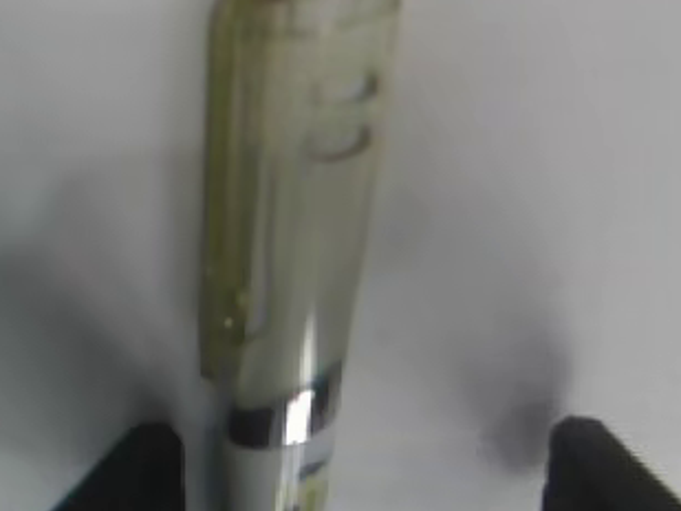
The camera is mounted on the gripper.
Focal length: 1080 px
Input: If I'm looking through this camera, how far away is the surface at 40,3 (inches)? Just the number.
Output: 3.6
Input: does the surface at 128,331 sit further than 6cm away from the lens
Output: yes
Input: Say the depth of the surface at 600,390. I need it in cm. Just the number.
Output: 12.2
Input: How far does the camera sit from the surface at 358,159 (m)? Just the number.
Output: 0.096
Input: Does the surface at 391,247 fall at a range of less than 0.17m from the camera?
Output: yes
